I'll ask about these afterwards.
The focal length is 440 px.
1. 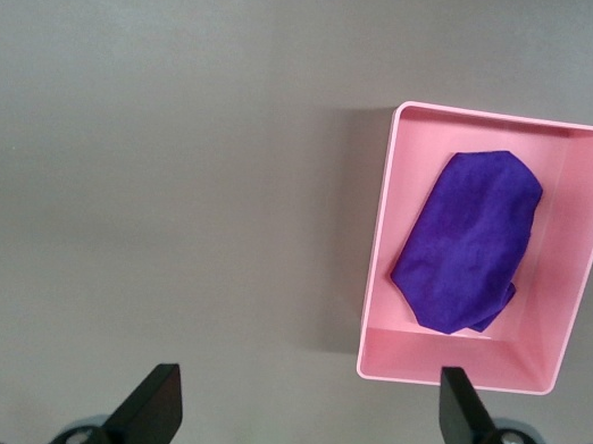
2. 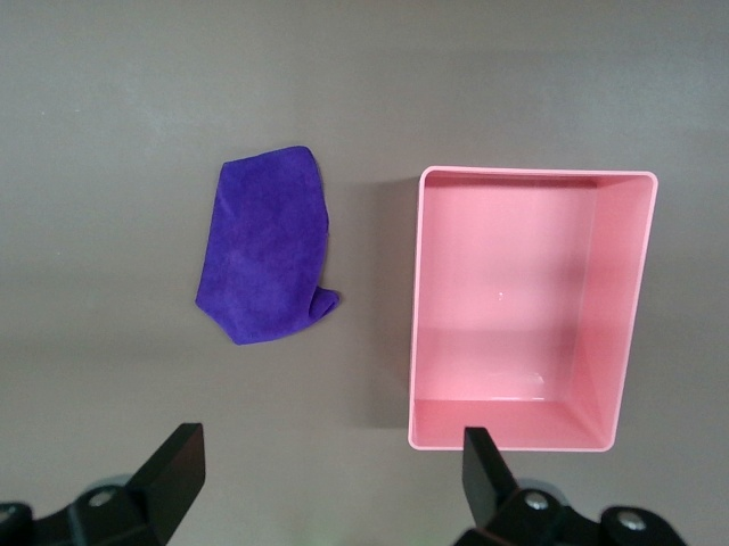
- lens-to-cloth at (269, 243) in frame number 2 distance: 554 millimetres.
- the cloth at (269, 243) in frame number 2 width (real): 157 millimetres.
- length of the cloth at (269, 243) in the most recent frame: 232 millimetres.
